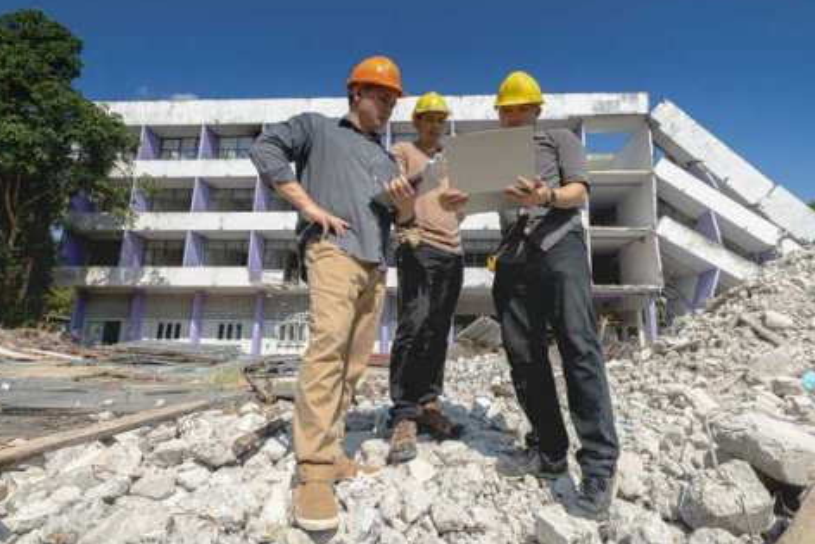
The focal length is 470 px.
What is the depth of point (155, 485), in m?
2.00
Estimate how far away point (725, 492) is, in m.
1.69
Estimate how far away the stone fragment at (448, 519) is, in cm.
183.3
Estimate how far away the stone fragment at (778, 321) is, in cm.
566.4
